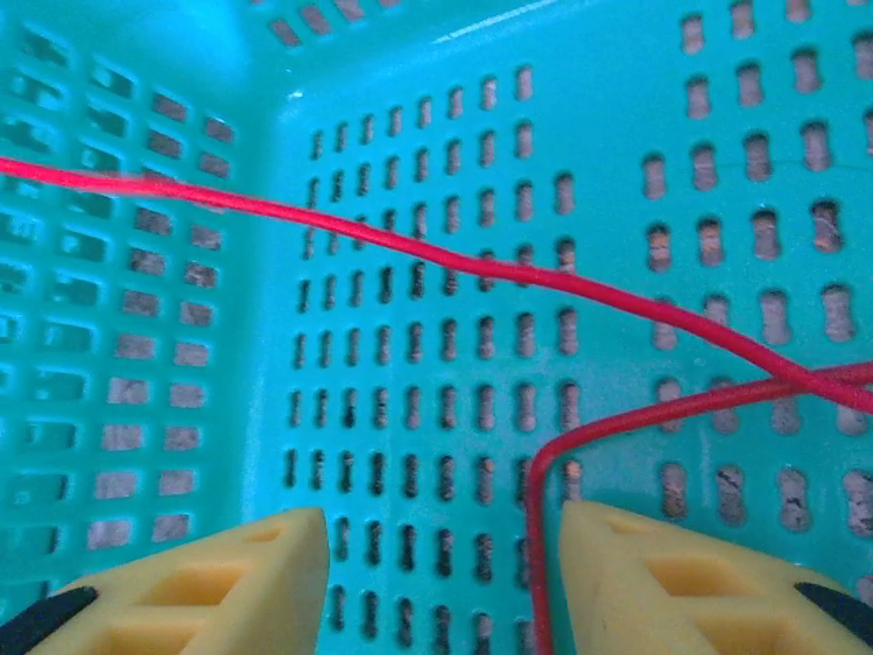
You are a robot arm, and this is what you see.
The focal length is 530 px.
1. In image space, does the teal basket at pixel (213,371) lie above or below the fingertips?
above
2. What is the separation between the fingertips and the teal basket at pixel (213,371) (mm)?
82
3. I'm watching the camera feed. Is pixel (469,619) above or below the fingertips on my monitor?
below
